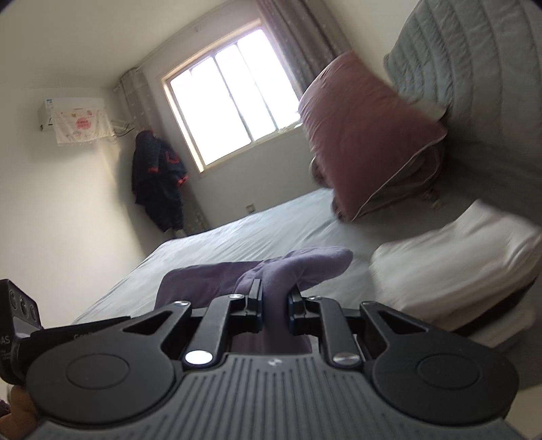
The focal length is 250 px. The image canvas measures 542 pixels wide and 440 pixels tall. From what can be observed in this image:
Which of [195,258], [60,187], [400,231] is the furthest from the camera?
[60,187]

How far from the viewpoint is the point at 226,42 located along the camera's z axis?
2.301 m

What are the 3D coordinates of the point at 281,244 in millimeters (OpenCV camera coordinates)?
(34, 78, 988)

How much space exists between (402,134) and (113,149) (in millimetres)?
3006

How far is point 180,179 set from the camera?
2652 mm

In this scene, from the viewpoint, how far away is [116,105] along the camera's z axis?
2511 mm

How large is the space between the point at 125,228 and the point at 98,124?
3.976 feet

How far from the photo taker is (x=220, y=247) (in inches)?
52.19

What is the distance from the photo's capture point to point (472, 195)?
554 mm

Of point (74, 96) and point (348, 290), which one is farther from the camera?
point (74, 96)

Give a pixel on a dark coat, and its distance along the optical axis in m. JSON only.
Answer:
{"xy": [159, 179], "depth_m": 2.535}

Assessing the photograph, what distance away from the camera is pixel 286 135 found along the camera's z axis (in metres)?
2.499

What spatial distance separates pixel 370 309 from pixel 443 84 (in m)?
0.948

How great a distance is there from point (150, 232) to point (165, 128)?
1280mm

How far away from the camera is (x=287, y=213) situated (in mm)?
1388

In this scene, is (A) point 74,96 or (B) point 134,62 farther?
(B) point 134,62

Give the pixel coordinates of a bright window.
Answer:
[230, 91]

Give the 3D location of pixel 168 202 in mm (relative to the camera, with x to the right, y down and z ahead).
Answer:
(-1135, -237, 2573)

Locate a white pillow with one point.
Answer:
(457, 263)

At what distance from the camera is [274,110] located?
2576 mm
